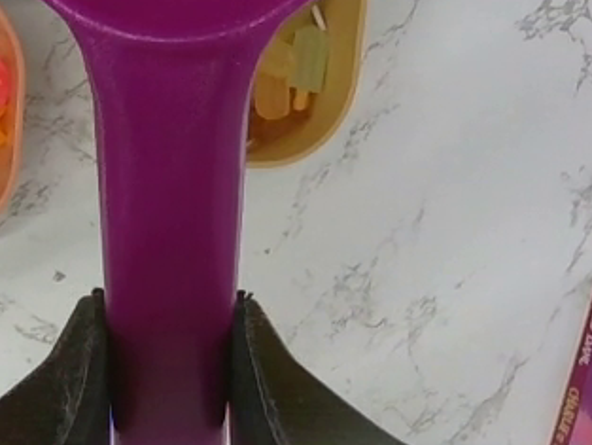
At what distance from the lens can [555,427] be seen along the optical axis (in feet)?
1.557

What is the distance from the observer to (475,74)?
38.3 centimetres

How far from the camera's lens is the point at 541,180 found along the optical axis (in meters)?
0.419

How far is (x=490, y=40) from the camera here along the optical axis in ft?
1.250

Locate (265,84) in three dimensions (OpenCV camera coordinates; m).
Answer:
(-0.013, -0.058, 0.312)

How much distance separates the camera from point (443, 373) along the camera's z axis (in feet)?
1.400

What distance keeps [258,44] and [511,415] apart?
40.4 cm

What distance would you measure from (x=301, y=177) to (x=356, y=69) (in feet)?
0.227

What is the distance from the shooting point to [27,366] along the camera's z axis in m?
0.321

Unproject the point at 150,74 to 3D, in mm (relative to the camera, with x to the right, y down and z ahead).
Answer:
(-20, -20, 99)

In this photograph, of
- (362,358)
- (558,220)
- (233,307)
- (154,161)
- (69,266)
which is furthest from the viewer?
(558,220)

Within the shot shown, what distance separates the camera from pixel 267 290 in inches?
14.32

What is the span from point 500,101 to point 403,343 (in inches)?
5.33

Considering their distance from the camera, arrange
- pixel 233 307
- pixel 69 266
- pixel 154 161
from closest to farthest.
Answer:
pixel 154 161 < pixel 233 307 < pixel 69 266

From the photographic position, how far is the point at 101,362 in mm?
107

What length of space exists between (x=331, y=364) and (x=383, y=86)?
14.4cm

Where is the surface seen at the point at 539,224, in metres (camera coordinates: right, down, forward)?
(0.131, 0.001, 0.427)

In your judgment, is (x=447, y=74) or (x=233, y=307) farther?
(x=447, y=74)

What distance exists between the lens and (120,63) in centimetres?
9.8

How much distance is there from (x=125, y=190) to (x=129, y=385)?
0.125 feet

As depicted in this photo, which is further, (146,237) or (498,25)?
(498,25)

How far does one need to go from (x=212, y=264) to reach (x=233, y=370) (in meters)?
0.023

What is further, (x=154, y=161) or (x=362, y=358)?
(x=362, y=358)
